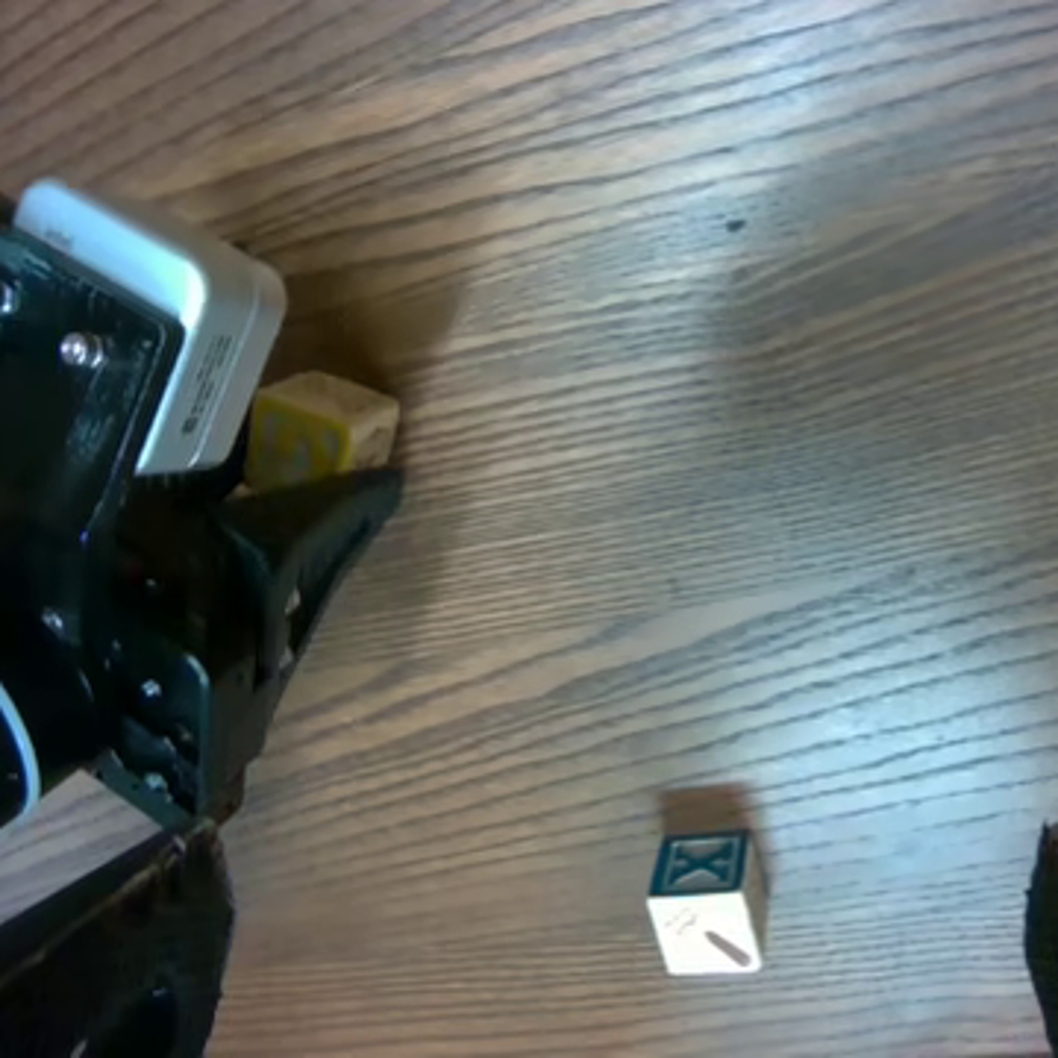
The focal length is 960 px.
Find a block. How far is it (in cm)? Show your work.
Location: (706, 900)
Endpoints: (706, 833), (706, 974)
Size in the image = 974 - 833 = 141 px
Real size ≈ 4.1 cm
Distance = focal length · real size / size in the image = 960 · 4.1 / 141 = 27.9 cm
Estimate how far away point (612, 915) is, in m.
0.331
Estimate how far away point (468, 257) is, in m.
0.259
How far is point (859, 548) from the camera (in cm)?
26.4
